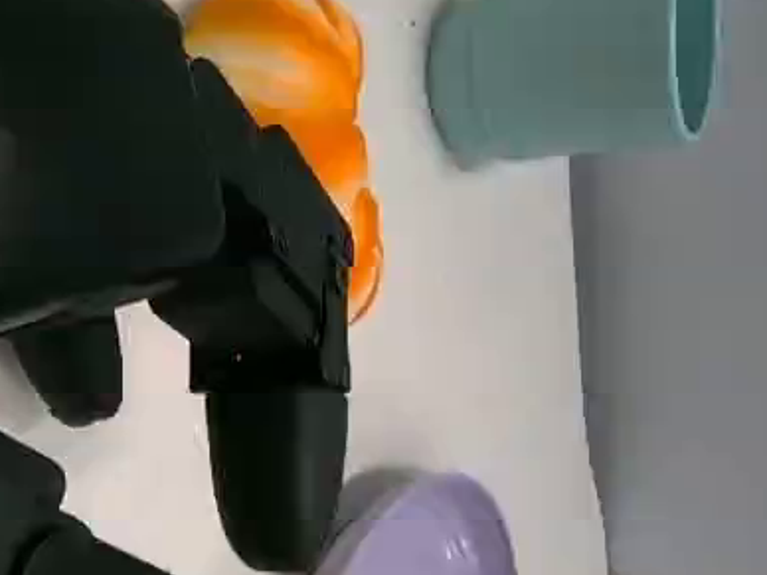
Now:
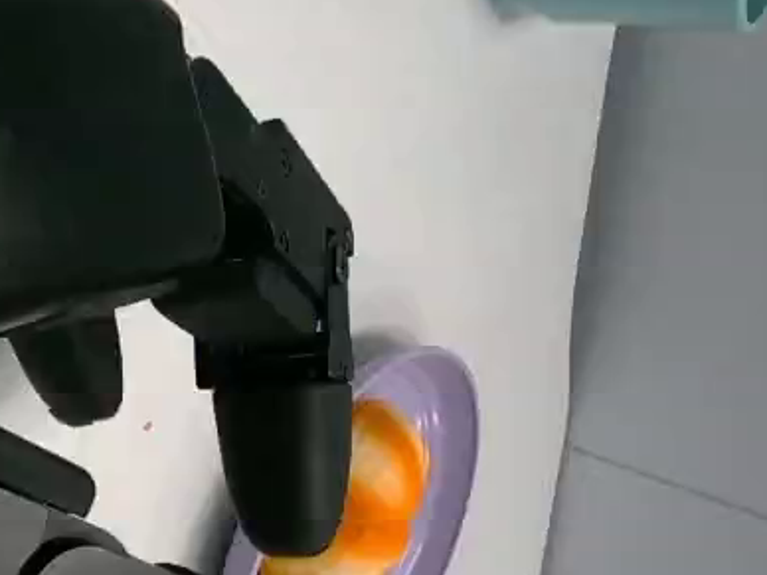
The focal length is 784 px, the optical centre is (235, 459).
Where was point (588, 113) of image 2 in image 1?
[560, 245]
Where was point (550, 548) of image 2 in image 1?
out of view
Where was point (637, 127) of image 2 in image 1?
[610, 252]
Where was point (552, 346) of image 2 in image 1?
[574, 470]
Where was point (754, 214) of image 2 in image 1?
[744, 314]
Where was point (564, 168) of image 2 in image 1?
[548, 296]
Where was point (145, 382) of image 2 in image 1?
[157, 525]
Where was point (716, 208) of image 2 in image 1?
[705, 314]
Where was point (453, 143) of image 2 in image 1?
[435, 277]
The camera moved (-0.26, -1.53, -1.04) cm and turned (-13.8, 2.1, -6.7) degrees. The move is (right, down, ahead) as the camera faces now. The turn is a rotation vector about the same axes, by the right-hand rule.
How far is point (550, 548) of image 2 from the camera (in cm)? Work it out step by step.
Match in image 1: out of view, so can't triangulate
Estimated depth ≈ 66.4 cm
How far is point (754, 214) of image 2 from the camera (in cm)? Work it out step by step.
Match in image 1: (744, 314)
Lens distortion: too large to triangulate
Estimated depth ≈ 42.7 cm
